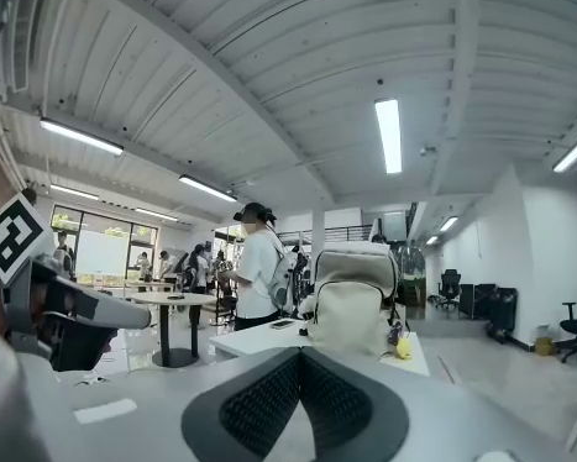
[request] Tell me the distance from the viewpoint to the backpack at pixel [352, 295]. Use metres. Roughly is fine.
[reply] Around 0.6 metres.
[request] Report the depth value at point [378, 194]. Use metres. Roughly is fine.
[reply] Around 3.6 metres.
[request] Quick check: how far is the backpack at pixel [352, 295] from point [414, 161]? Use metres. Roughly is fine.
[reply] Around 3.0 metres.
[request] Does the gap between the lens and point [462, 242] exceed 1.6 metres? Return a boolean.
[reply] True
